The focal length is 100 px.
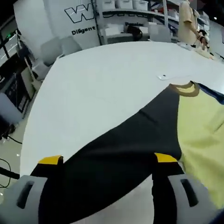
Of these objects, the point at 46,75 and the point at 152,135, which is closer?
the point at 152,135

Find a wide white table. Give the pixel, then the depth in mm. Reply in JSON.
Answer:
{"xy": [108, 84], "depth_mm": 291}

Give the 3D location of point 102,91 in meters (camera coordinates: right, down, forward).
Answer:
(-0.025, -0.056, 0.271)

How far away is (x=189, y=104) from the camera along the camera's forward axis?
203 millimetres

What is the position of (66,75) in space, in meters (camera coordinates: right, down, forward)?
(-0.197, -0.161, 0.379)

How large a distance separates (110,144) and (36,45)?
218.7 centimetres

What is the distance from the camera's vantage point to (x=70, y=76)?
14.30 inches

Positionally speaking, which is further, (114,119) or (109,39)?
(109,39)

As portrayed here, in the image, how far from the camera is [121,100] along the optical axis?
241mm

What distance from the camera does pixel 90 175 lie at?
0.447 feet

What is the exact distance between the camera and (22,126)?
3.930ft

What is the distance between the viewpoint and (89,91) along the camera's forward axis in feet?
0.92

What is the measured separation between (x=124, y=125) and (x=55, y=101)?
0.22 metres

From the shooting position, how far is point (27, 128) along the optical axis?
213 mm

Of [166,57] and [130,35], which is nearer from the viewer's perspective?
[166,57]

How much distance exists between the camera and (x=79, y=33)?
1602 millimetres

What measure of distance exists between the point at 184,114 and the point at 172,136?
74mm

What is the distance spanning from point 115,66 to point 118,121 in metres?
0.26
